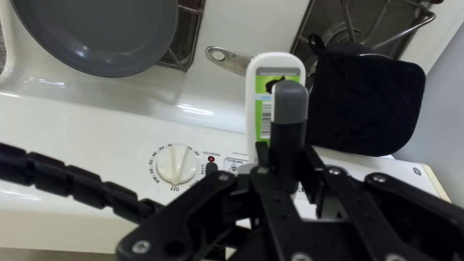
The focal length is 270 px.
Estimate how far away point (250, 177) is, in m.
0.12
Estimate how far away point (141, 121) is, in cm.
37.2
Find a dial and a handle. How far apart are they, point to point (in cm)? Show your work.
Dial: at (176, 164), depth: about 31.5 cm
Handle: at (234, 62), depth: about 33.4 cm
Offset in the image plane: about 14.3 cm
Depth offset = 33.4 - 31.5 = 1.9 cm
Total distance = sqrt(offset in the image plane^2 + depth offset^2) = sqrt(14.3^2 + 1.9^2) = 14.4 cm
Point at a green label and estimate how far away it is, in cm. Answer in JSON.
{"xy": [269, 74], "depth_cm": 16.5}
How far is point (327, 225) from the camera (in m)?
0.09
